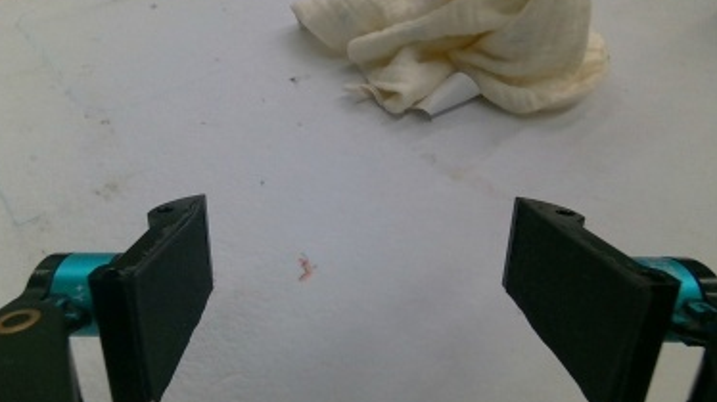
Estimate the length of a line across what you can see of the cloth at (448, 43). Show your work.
Physical span ≈ 17.9 cm
Edge pixels: (323, 43), (602, 43)
Span in the image = 602 - 323 = 279 px
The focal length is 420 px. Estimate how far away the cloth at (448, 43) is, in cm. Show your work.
Distance = focal length · physical span / span in the image = 420 · 17.9 / 279 = 26.9 cm
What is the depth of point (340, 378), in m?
0.149
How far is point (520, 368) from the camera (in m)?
0.151
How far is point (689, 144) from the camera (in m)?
0.228
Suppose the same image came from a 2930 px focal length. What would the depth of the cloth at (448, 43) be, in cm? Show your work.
Distance = focal length · physical span / span in the image = 2930 · 17.9 / 279 = 188.0 cm
